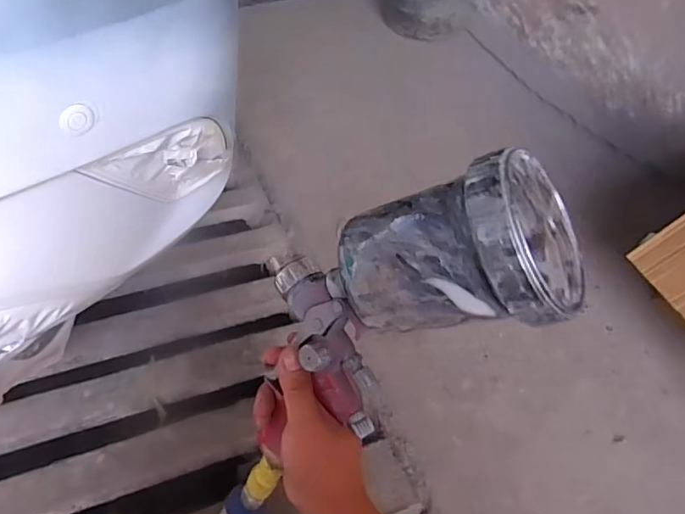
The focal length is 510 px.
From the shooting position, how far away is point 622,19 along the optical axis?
140.1 centimetres

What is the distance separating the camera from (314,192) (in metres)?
1.28

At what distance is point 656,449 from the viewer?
0.91 metres

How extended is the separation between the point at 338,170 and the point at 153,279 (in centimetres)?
53.2

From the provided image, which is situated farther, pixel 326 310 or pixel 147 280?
pixel 147 280

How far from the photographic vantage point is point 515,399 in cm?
93.5

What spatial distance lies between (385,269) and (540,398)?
72.8 cm

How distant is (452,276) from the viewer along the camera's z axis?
0.951 ft

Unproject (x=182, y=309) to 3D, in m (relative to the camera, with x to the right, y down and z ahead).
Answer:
(-0.304, 0.096, 0.948)

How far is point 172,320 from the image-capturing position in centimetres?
94.5

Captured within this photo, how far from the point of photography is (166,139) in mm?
502

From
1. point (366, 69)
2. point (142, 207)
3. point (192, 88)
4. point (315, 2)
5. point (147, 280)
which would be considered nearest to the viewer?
point (192, 88)

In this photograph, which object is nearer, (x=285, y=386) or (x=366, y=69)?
(x=285, y=386)

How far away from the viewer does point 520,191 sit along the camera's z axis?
28.2cm

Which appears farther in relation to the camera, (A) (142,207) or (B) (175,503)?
(B) (175,503)

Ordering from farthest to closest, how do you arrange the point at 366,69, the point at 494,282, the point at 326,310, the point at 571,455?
the point at 366,69, the point at 571,455, the point at 326,310, the point at 494,282

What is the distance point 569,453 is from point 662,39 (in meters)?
1.05

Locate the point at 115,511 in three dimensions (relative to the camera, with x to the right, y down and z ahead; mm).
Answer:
(-389, 428, 878)

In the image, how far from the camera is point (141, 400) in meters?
0.84

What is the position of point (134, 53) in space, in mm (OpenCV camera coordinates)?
(-171, -167, 388)

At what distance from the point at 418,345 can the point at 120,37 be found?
73.7 centimetres

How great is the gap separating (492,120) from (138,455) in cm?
135.6

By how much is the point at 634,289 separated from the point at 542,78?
0.90 metres
